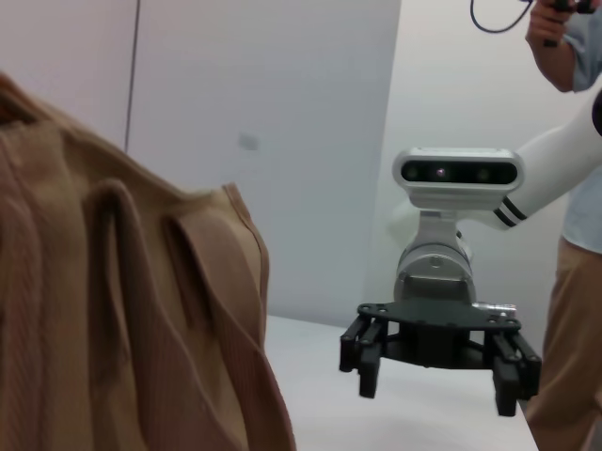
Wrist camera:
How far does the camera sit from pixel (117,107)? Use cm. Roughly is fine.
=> roughly 89 cm
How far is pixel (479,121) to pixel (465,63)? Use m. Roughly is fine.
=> roughly 0.16 m
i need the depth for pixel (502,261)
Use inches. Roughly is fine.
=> roughly 64 in
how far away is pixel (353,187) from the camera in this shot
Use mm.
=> roughly 872 mm
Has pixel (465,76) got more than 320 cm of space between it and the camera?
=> no
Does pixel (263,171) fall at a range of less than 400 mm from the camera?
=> no
